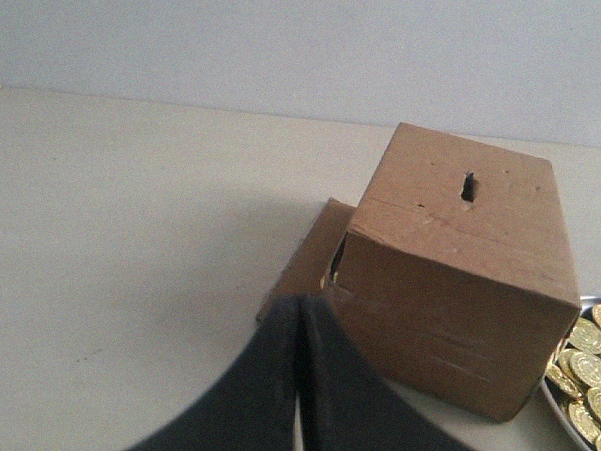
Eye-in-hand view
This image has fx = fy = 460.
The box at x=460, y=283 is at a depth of 264 millimetres.
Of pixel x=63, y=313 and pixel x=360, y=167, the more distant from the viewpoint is pixel x=360, y=167.
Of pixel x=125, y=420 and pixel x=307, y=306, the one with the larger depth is pixel x=125, y=420.
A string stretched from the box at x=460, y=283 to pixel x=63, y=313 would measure 274 millimetres.
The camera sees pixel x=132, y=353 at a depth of 315 millimetres.
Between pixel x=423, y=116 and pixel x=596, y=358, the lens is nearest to pixel x=596, y=358.
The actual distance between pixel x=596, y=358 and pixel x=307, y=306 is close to 336 millimetres.
